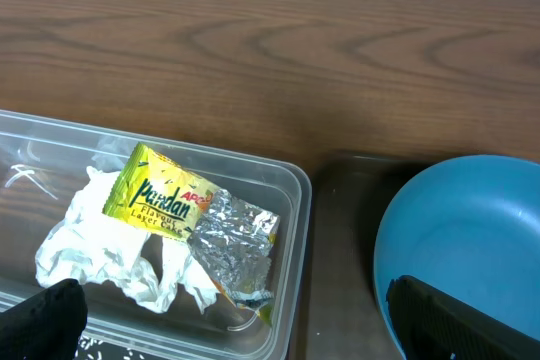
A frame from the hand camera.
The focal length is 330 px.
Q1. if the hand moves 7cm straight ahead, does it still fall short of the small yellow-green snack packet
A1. yes

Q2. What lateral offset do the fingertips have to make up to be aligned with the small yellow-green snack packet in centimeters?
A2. Estimate: 5.5cm to the left.

